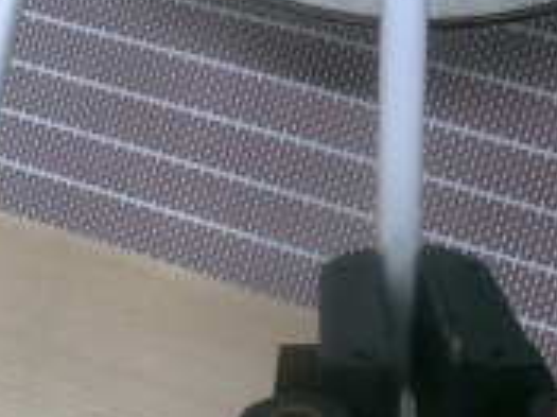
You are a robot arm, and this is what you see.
Input: How far off is the point at (125, 109) from whoever took this picture?
Output: Roughly 18.0 cm.
Input: I'm trying to figure out if the point at (507, 36) or the point at (74, 116) is closer to the camera. Which?
Output: The point at (507, 36).
Input: From where this photo was taken, how far away is the point at (444, 7)?
Output: Roughly 13.6 cm.
Input: Please tell me the depth of the point at (132, 243) as seen from the camera.
Output: Roughly 17.9 cm.
Input: From this vantage point, how far off is the point at (93, 319)?
Output: Roughly 18.0 cm.
Input: Guess how far the point at (440, 297) is from the lens.
Output: Roughly 8.5 cm.
